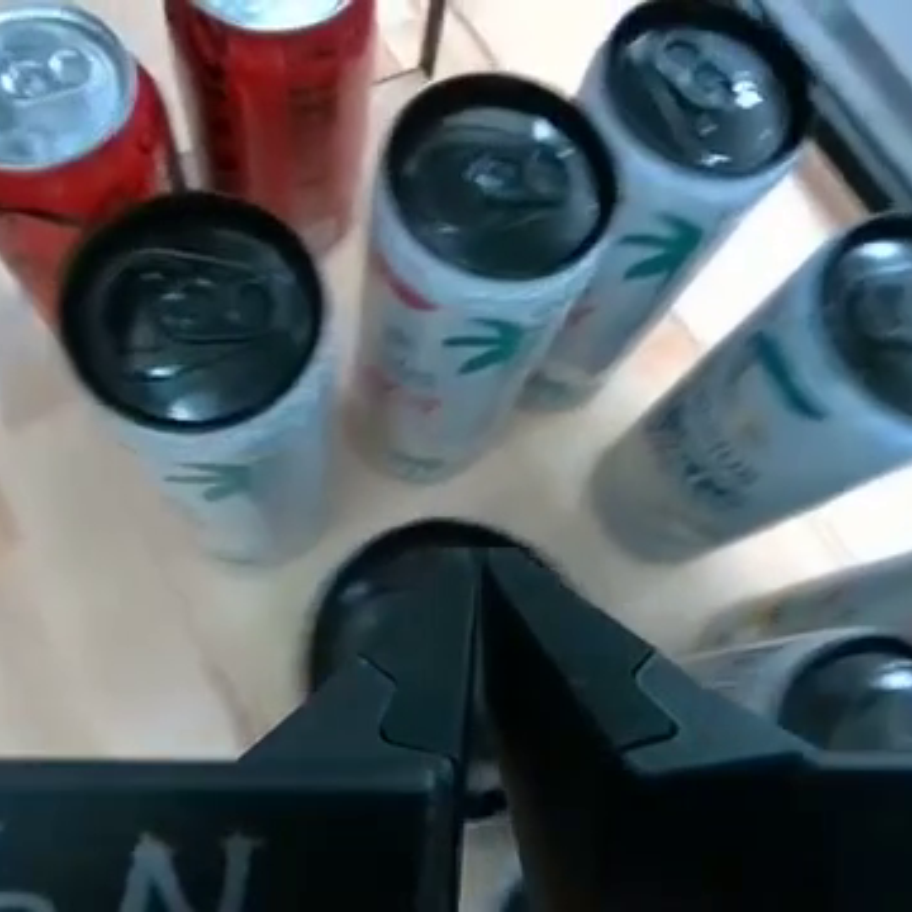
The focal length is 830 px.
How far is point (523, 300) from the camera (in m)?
0.180
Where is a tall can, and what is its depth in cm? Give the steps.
Position in the image: (196, 300)
Endpoints: (127, 445), (325, 299)
Span in the image = sqrt((325 - 127)^2 + (445 - 299)^2) = 246 px
Actual span ≈ 4.9 cm
Distance = focal length * actual span / span in the image = 830 * 4.9 / 246 = 16.5 cm
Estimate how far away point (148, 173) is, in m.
0.232
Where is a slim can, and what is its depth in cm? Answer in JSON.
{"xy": [877, 366], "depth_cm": 17.9}
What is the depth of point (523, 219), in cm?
18.0
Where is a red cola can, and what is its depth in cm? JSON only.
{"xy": [49, 117], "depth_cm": 21.2}
